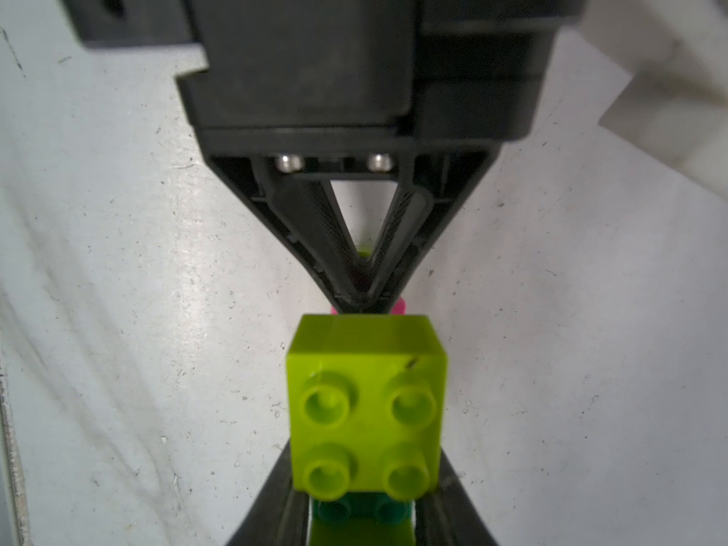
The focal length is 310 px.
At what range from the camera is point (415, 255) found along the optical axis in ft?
0.301

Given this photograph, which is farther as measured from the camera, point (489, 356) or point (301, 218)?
point (489, 356)

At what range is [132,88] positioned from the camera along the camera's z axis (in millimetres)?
135

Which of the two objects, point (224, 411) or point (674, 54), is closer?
point (674, 54)

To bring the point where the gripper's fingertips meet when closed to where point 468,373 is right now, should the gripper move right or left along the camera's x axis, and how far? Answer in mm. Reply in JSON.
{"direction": "right", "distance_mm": 62}

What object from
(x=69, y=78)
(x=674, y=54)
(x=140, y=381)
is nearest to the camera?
(x=674, y=54)

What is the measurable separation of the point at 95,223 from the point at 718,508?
1.451 feet

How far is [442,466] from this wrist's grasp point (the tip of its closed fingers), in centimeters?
2.8

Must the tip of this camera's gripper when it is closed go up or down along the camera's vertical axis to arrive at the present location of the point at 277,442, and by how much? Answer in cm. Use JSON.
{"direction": "down", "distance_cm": 4.1}

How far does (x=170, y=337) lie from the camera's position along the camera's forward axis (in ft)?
0.523

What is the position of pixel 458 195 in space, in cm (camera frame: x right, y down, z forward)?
(2.2, -1.7, 7.2)

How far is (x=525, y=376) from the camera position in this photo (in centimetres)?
18.8

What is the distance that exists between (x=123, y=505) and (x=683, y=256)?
1.166 ft

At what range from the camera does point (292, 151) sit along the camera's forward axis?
0.062 metres

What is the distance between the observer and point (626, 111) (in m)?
0.080

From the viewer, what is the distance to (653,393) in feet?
0.659

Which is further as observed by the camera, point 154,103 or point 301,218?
point 154,103

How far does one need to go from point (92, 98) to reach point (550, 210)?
22.8 cm

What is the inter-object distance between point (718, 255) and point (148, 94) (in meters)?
0.320

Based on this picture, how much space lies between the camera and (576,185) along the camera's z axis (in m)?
0.166

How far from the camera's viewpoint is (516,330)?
0.593ft

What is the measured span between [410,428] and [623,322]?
7.69 inches

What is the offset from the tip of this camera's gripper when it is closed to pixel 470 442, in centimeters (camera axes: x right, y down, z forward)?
(6.6, 4.9, 9.7)

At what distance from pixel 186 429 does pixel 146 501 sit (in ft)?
0.167

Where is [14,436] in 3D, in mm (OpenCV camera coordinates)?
(-186, 81, 162)

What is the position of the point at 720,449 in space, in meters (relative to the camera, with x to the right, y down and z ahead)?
(0.252, 0.116, 0.217)

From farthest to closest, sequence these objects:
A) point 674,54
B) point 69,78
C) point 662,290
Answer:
point 662,290 → point 69,78 → point 674,54
